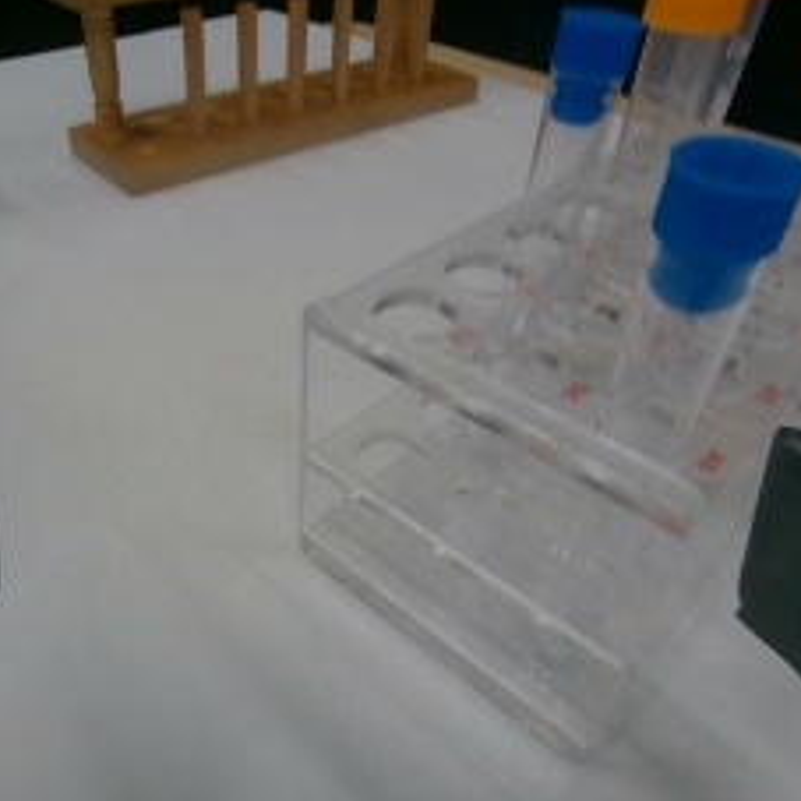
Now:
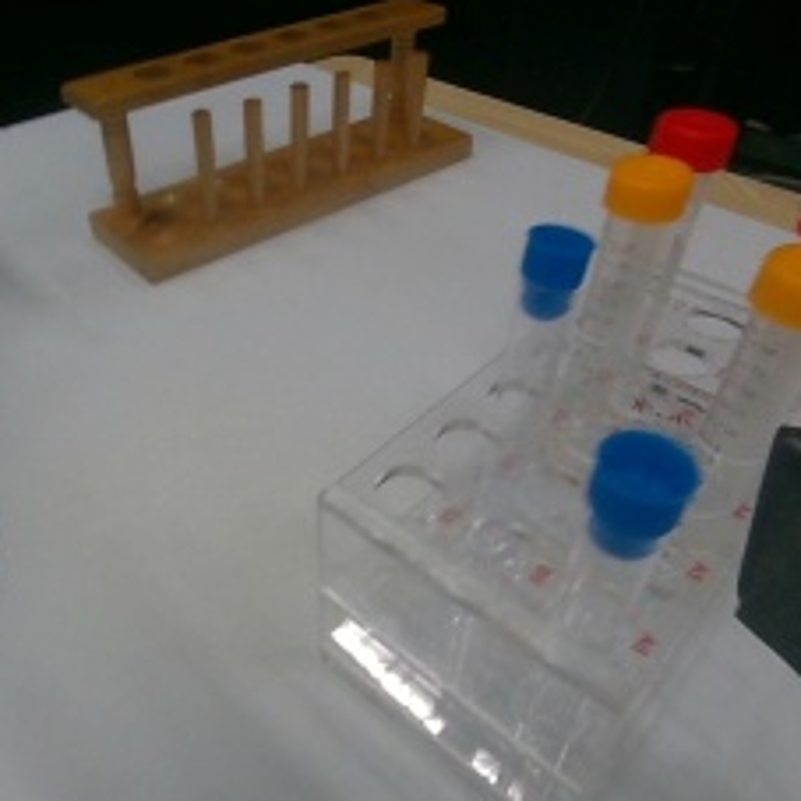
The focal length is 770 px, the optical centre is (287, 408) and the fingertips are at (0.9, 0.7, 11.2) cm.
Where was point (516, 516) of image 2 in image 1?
[545, 338]
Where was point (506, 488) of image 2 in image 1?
[531, 314]
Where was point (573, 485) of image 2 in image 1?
[611, 316]
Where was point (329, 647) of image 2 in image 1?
[312, 533]
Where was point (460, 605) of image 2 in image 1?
[479, 423]
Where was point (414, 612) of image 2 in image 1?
[413, 470]
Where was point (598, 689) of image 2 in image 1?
[657, 507]
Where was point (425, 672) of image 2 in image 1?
[425, 538]
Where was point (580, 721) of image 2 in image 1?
[628, 560]
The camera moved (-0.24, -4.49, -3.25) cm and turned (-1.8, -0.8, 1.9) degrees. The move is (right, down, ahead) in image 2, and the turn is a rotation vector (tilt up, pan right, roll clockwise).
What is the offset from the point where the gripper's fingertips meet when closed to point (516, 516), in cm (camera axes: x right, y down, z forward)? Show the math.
Same point in image 1: (545, 338)
Lens distortion: small
Corrected for the turn = (545, 338) rotated by (1.8, 0.8, -1.9) degrees = (555, 304)
Shift in y = 304 - 516 = -212 px
Pixels from centre = 304 - 408 = -104 px
Depth = (focal length * move down - pixels from centre * move ahead) / shift = (770 * (-4.49) - (-104) * (-3.25)) / (-212) = (-3457.3 - 338) / (-212) = -3795.3 / (-212) = 17.9 cm
Right of the camera = (x - centre x) * depth / focal length = (516 - 287) * 17.9 / 770 = 5.3 cm
Down from the camera = (y - centre y) * depth / focal length = (516 - 408) * 17.9 / 770 = 2.5 cm
Offset = (right, down, depth) - fingertips = (5.3, 2.5, 17.9) - (0.9, 0.7, 11.2) = (4.4, 1.8, 6.7) cm
Between the fingers? no
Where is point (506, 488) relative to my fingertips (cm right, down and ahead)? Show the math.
Same point in image 1: (531, 314)
Lens distortion: small
Corrected for the turn = (531, 314) rotated by (1.8, 0.8, -1.9) degrees = (540, 281)
Shift in y = 281 - 488 = -207 px
Pixels from centre = 281 - 408 = -127 px
Depth = (focal length * move down - pixels from centre * move ahead) / shift = (770 * (-4.49) - (-127) * (-3.25)) / (-207) = (-3457.3 - 412.75) / (-207) = -3870.05 / (-207) = 18.7 cm
Right of the camera = (x - centre x) * depth / focal length = (506 - 287) * 18.7 / 770 = 5.3 cm
Down from the camera = (y - centre y) * depth / focal length = (488 - 408) * 18.7 / 770 = 1.9 cm
Offset = (right, down, depth) - fingertips = (5.3, 1.9, 18.7) - (0.9, 0.7, 11.2) = (4.4, 1.2, 7.5) cm
Between the fingers? no
